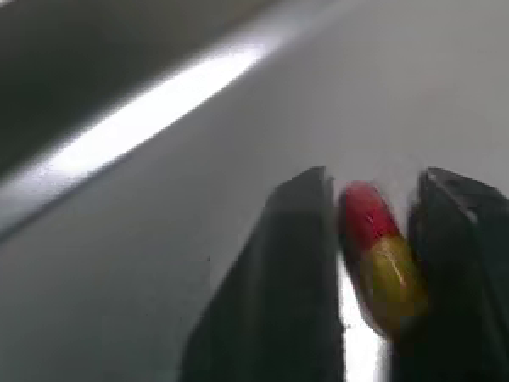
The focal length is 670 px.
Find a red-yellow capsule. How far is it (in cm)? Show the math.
Position in the image: (389, 277)
Edge pixels: (354, 184), (406, 326)
Span in the image = sqrt((406 - 354)**2 + (326 - 184)**2) = 151 px
Actual span ~ 2.2 cm
Depth = focal length * actual span / span in the image = 670 * 2.2 / 151 = 9.8 cm
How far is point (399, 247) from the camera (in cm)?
9.4
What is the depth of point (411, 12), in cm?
13.1
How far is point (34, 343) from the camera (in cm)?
9.2
